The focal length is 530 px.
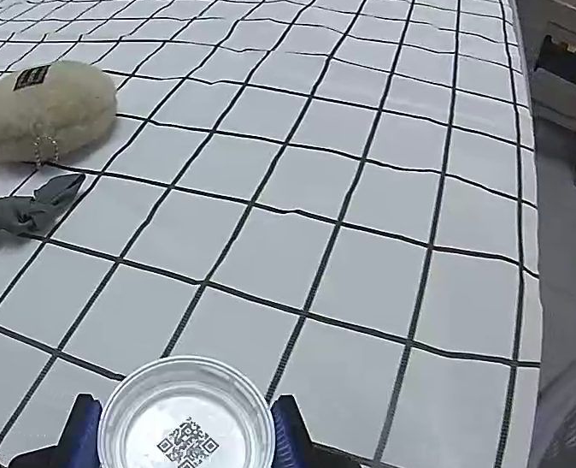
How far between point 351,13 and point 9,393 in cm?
35.0

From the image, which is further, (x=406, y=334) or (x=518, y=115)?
(x=518, y=115)

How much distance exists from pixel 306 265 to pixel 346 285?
18 mm

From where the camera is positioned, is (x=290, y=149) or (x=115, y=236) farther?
(x=290, y=149)

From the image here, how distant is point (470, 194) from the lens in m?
0.231

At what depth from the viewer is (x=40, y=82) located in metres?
0.230

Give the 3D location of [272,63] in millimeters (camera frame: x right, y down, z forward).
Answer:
(-7, -106, 316)

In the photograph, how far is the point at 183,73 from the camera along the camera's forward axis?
1.024 feet

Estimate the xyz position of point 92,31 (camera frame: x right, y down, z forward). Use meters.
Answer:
(-0.147, -0.166, 0.377)

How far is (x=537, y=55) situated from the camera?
52.11 inches

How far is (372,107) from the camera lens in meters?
0.281

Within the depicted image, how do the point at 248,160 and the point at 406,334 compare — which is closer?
the point at 406,334

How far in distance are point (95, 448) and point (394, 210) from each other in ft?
0.525

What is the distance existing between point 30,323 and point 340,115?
0.185 meters

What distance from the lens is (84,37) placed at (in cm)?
36.9

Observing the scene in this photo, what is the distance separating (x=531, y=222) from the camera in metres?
0.220

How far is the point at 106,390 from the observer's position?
0.530ft

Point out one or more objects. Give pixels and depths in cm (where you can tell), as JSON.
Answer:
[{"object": "small clear round dish", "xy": [186, 450]}, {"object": "worktop", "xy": [267, 121], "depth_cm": 27.1}]
